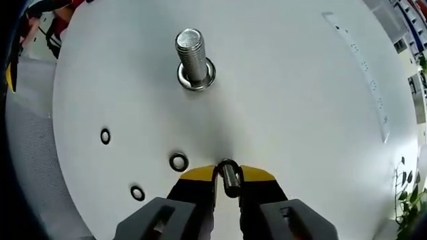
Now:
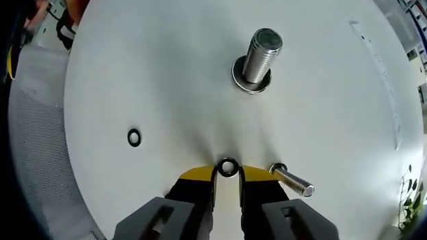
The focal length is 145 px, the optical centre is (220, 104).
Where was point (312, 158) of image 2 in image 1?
[271, 154]
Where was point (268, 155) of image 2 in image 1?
[218, 150]
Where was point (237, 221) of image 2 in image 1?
hidden
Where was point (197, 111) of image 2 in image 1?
[152, 110]
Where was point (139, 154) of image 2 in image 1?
[109, 150]
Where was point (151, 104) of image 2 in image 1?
[117, 106]
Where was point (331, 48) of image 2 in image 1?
[295, 40]
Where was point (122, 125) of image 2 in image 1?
[96, 125]
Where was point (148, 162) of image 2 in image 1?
[116, 157]
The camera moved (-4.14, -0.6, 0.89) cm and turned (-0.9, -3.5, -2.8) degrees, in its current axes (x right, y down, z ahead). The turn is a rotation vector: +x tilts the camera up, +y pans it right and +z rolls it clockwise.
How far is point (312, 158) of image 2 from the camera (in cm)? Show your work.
Same point in image 1: (271, 154)
Lens distortion: too large to triangulate
Depth ≈ 12.4 cm
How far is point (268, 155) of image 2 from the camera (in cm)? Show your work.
Same point in image 1: (218, 150)
Lens distortion: too large to triangulate
Depth ≈ 12.7 cm
